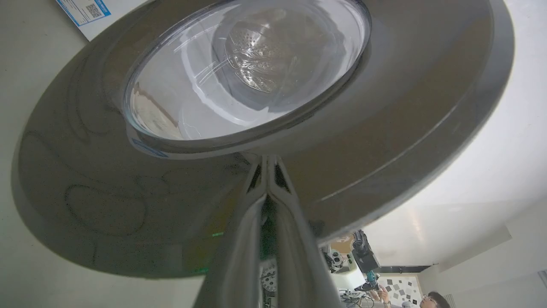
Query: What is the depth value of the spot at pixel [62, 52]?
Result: 45 cm
